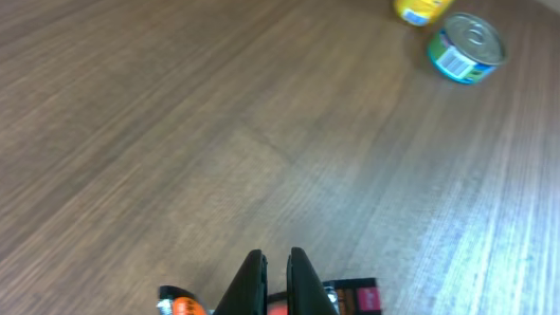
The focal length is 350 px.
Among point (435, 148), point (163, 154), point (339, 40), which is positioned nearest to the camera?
point (163, 154)

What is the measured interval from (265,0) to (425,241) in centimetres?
27.3

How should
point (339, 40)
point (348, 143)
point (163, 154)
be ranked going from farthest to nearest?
point (339, 40)
point (348, 143)
point (163, 154)

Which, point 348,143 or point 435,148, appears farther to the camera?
point 435,148

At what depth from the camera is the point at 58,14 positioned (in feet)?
0.910

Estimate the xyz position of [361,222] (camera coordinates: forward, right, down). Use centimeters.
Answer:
(26.0, 6.1, 4.9)

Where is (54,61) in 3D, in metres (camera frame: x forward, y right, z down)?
(0.257, -0.172, -0.073)

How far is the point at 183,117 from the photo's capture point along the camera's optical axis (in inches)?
10.34

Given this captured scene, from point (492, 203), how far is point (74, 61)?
1.204 ft

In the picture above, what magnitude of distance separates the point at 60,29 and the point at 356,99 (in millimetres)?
257

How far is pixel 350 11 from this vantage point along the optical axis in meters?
0.376

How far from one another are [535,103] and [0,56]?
1.689 ft

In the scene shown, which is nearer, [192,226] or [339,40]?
[192,226]

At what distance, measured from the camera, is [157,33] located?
0.965 ft

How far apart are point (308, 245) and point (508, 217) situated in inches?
7.44

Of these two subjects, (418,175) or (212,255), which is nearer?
(212,255)

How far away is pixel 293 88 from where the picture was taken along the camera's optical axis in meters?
0.303

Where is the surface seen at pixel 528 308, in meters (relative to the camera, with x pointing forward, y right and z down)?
(0.263, 0.190, 0.115)

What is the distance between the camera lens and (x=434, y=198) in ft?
0.944

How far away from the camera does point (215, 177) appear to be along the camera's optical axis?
248 millimetres

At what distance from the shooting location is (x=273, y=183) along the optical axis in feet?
0.842

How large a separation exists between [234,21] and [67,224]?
0.223 metres

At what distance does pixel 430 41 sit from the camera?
1.233ft
